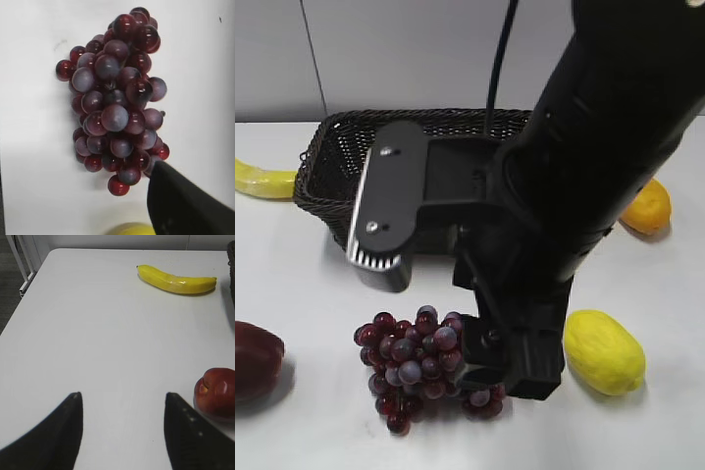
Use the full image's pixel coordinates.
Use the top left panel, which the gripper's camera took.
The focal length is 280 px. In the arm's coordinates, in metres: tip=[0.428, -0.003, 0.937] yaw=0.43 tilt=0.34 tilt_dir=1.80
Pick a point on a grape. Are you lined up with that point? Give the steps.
Grape: at (118, 95)
Going straight down, the gripper lands at: (60, 140)
Error right in the image ≈ 0.040 m
Error up in the image ≈ 0.041 m
Image right, in the arm's axes = (cos(yaw), sin(yaw)) = (cos(0.43), sin(0.43)) = (0.909, 0.417)
Image up, in the arm's axes = (-sin(yaw), cos(yaw)) = (-0.417, 0.909)
Move = error right · image right + error up · image up = 0.040 · (0.909, 0.417) + 0.041 · (-0.417, 0.909) = (0.019, 0.054) m
New position = tip + move = (0.428, -0.003) + (0.019, 0.054) = (0.447, 0.051) m
Distance to move = √(0.019² + 0.054²) = 0.057 m
Lined up (within 0.02 m)? 0.057 ≥ 0.02, so no
